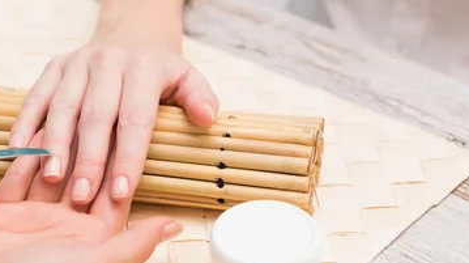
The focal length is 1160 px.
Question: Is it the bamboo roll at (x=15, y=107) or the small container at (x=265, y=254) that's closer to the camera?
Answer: the small container

